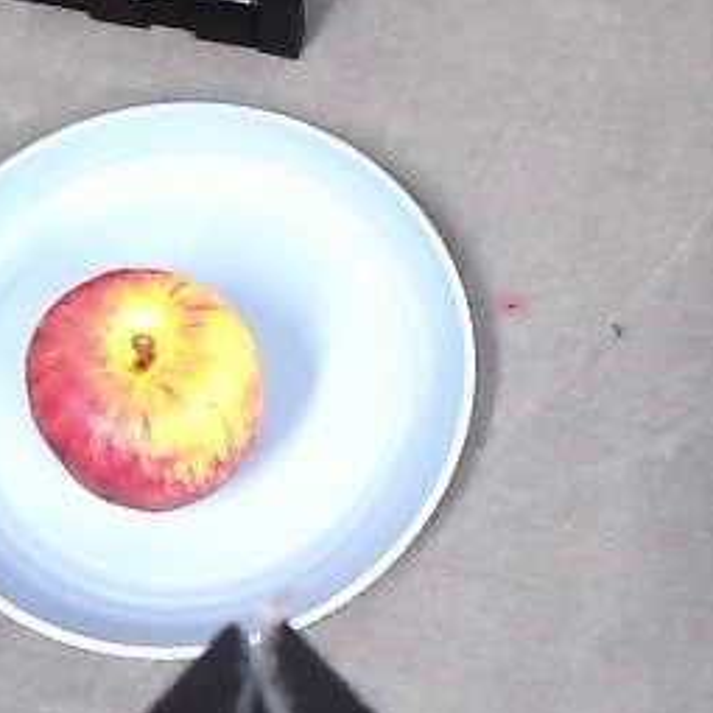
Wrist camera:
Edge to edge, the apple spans 6.8 cm.
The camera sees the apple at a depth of 37.1 cm.
